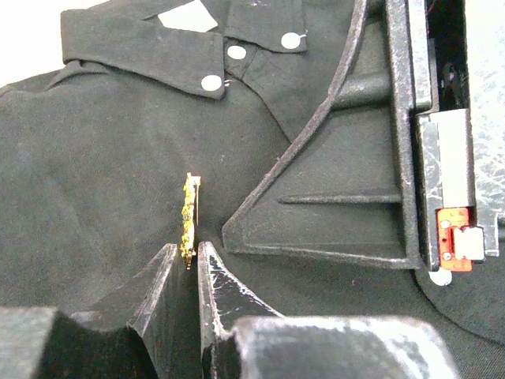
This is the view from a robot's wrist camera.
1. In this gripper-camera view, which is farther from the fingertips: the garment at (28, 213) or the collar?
the collar
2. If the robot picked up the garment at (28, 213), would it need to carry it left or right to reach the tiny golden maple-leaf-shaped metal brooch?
right
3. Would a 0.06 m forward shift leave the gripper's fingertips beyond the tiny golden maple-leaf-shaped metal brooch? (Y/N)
Y
